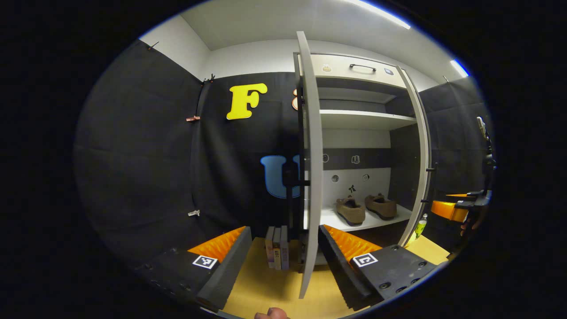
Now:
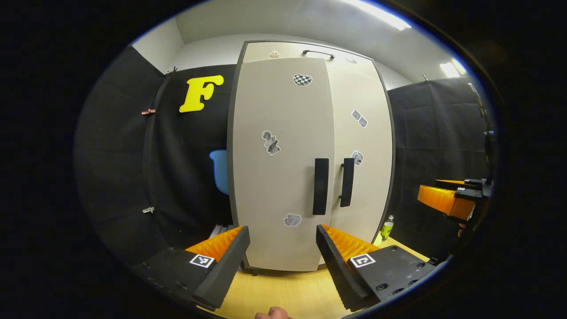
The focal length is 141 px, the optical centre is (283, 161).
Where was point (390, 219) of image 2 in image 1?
[424, 218]
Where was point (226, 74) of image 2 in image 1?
[267, 82]
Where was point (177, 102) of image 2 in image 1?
[222, 109]
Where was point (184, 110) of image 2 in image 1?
[232, 118]
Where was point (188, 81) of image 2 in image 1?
[231, 89]
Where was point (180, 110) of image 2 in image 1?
[228, 117]
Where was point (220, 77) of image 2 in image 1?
[263, 85]
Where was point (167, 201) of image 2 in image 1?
[214, 204]
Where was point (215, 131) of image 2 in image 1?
[264, 138]
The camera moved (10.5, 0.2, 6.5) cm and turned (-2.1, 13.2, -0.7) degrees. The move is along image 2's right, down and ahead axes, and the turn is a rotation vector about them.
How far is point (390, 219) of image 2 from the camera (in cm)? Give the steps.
In image 1: (424, 218)
Lens distortion: too large to triangulate
Depth ~ 59.3 cm
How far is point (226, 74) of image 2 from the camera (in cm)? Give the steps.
In image 1: (267, 82)
Lens distortion: too large to triangulate
Depth ~ 80.1 cm
